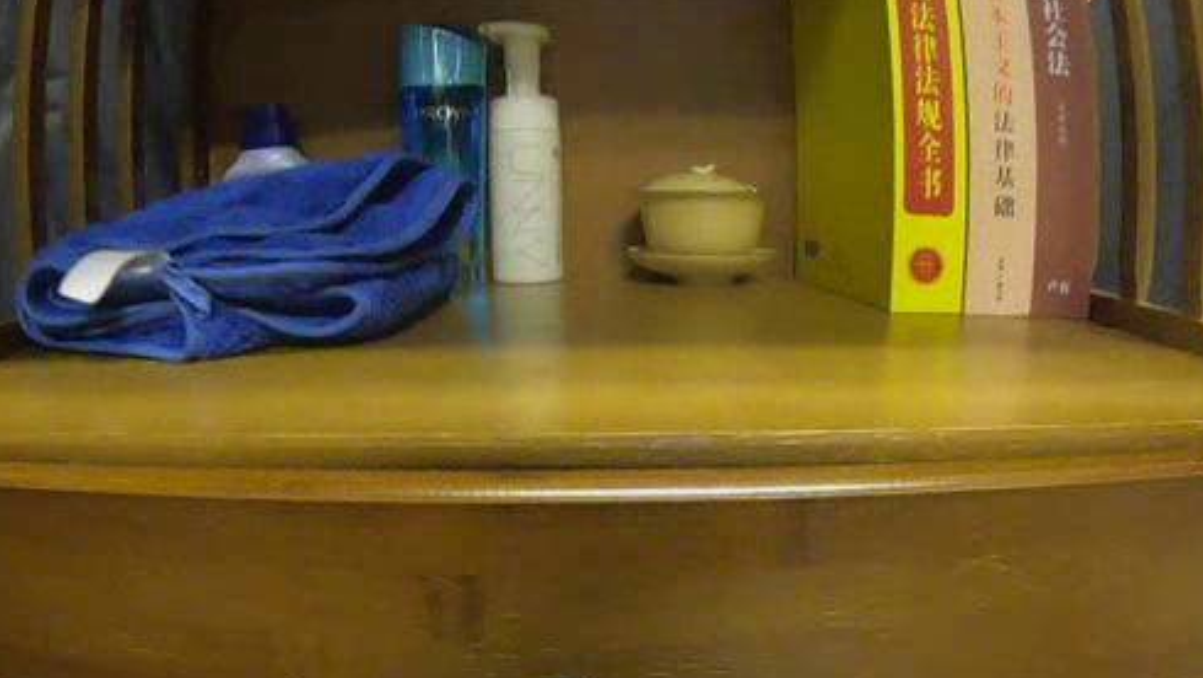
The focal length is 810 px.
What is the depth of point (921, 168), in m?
0.36
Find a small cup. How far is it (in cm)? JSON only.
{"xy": [708, 210], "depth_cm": 45.5}
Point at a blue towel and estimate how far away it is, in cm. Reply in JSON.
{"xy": [303, 246], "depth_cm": 30.2}
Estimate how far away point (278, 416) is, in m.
0.22
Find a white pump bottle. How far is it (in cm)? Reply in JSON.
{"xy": [521, 131], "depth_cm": 48.1}
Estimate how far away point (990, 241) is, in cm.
37.0
